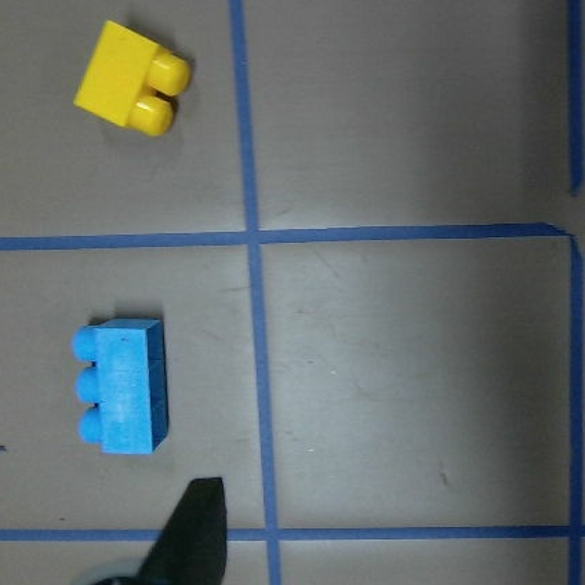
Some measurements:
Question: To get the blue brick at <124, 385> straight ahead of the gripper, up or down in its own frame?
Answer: Down

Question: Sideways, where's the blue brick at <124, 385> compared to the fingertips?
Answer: Left: 19.5 centimetres

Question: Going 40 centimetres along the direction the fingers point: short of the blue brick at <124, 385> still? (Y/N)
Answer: N

